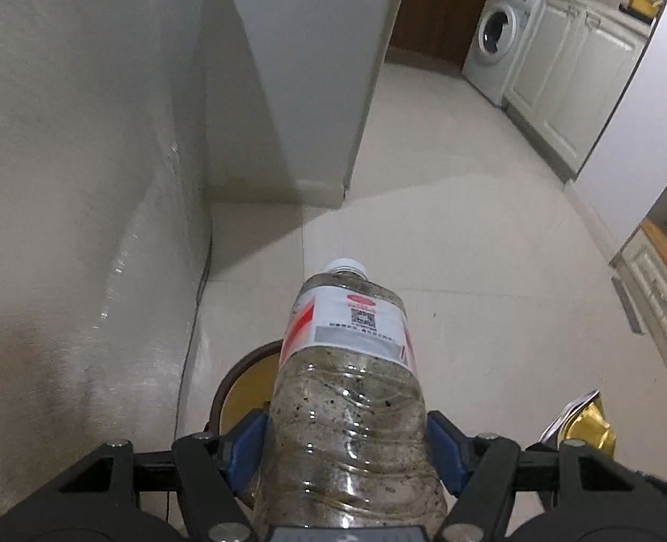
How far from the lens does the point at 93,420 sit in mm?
305

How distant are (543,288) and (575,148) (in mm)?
900

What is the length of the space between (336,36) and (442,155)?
857 millimetres

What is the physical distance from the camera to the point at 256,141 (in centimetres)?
97.5

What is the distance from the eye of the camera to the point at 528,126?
190.4cm

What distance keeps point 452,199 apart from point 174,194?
3.252 ft

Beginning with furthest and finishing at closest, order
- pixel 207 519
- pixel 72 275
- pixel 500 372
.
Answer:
pixel 500 372 > pixel 72 275 > pixel 207 519

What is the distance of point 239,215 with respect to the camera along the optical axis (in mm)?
1063

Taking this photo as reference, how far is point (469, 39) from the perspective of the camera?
2524 mm

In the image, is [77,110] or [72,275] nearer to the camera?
[77,110]

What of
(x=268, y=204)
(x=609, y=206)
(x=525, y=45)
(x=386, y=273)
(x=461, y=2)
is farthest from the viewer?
(x=461, y=2)

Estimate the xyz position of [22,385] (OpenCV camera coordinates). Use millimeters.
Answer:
(-204, 65, 190)

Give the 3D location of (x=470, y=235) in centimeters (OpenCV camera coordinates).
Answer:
(42.5, -11.9, 118.7)

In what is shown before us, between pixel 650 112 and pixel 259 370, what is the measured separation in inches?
61.98

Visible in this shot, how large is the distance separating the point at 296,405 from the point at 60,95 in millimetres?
266

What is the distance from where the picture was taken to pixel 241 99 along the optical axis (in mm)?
884

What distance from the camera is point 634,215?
1.161 metres

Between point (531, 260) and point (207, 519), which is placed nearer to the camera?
point (207, 519)

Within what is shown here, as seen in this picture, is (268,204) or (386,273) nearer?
(386,273)

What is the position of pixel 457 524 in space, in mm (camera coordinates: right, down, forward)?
(22, 44, 57)

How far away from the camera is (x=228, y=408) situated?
45.5cm

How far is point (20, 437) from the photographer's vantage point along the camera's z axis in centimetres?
17.9

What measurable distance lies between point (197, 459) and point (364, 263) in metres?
0.945
